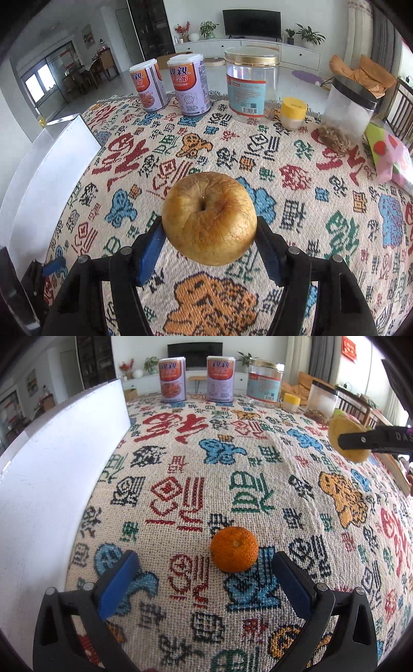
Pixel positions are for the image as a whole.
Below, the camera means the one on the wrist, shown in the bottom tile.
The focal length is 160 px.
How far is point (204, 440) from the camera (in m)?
0.201
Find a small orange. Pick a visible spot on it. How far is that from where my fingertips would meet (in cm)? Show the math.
Where the fingertips would meet: at (204, 548), depth ≈ 13.1 cm
Small orange: at (234, 549), depth ≈ 9.1 cm
Ahead = object depth − fingertip depth = 9.1 − 13.1 = -4.0 cm
Right of the fingertips ≈ 1.8 cm
Down from the fingertips ≈ -1.0 cm
Distance = √(ahead² + right² + down²) = √((-4.0)² + 1.8² + (-1.0)²) = 4.5 cm
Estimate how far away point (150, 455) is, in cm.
18.2
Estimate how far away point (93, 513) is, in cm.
13.2
